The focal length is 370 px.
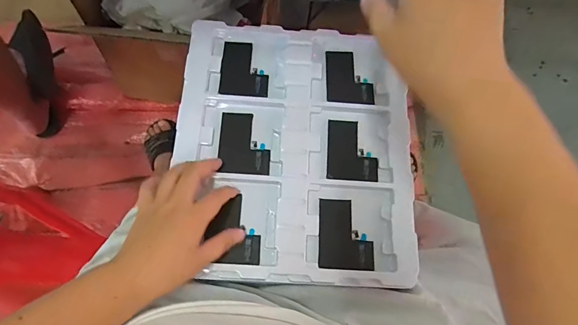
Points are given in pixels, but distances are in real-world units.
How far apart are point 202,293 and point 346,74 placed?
31.4cm

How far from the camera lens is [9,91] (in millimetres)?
821

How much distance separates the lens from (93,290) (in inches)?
11.76

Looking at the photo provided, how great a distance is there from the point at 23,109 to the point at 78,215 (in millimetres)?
288

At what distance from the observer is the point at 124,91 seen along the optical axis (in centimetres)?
98.8

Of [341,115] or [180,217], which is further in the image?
[341,115]

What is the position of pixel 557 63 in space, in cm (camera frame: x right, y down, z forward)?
(86.1, -31.8, 119.9)

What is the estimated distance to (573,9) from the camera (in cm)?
118.2

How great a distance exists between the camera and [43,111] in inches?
39.89

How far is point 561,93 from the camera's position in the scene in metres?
1.151

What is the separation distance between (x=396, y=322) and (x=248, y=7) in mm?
734

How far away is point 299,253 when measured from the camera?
0.403 metres

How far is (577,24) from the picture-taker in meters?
1.189

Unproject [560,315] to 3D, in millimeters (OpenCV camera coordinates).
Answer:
(139, 79, 192)

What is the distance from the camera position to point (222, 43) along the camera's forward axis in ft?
1.582

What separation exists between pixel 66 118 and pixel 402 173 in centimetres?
94.8

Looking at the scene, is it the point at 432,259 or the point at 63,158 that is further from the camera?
the point at 63,158

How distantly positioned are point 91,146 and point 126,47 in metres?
0.313

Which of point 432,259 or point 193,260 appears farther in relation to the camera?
point 432,259

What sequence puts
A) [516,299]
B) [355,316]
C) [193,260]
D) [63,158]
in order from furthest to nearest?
[63,158]
[355,316]
[193,260]
[516,299]

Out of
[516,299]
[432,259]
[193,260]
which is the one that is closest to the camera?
[516,299]

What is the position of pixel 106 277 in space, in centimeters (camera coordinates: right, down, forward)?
(-15.0, 9.5, 30.8)

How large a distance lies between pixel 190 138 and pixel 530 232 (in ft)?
1.139
